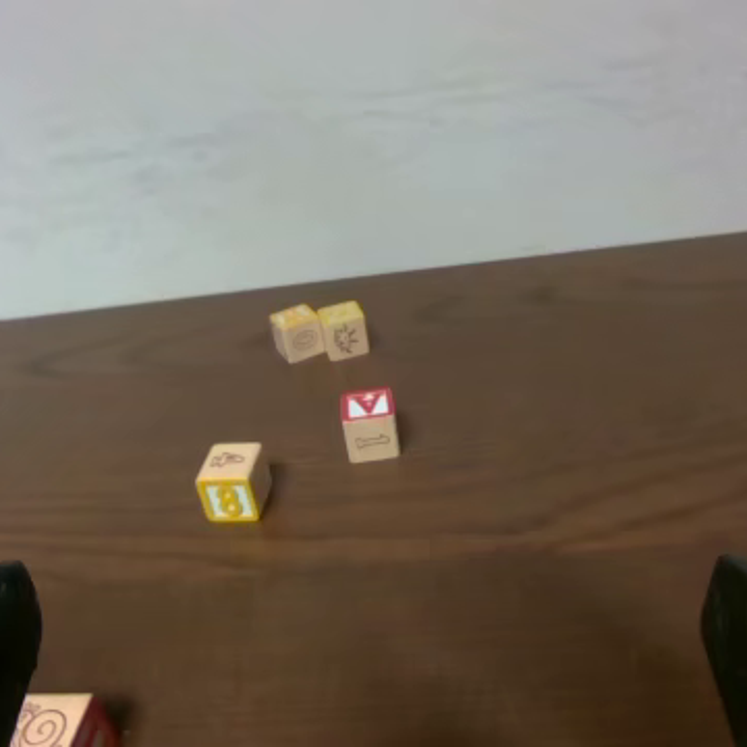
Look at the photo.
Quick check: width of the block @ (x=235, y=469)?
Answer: The block @ (x=235, y=469) is approximately 39 millimeters in width.
